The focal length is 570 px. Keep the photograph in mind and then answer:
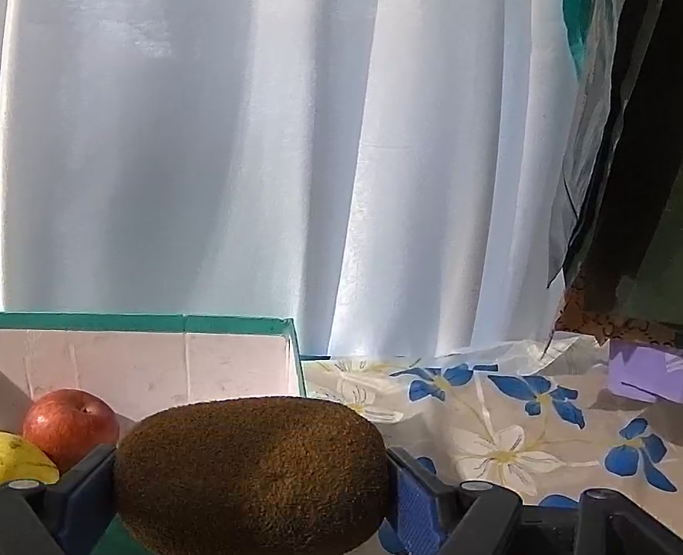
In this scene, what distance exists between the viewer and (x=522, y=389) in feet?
1.827

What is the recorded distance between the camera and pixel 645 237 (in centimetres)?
36.8

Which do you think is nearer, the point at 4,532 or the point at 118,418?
the point at 4,532

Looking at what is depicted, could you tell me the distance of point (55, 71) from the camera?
44.0cm

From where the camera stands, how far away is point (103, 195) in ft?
1.626

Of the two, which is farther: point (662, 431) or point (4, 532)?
point (662, 431)

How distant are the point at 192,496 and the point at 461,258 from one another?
1.628 ft

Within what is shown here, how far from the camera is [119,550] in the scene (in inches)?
8.07

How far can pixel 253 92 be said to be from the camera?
1.657 ft

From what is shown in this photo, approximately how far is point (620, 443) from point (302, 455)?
439mm

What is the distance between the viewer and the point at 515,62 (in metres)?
0.518

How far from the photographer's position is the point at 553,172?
1.831 feet

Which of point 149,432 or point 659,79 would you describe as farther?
point 659,79

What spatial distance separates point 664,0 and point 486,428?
368mm

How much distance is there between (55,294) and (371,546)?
0.379 metres

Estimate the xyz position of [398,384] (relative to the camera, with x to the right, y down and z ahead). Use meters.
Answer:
(0.055, 0.100, 0.540)

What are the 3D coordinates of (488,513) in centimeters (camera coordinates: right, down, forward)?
(2.5, 3.7, 8.5)
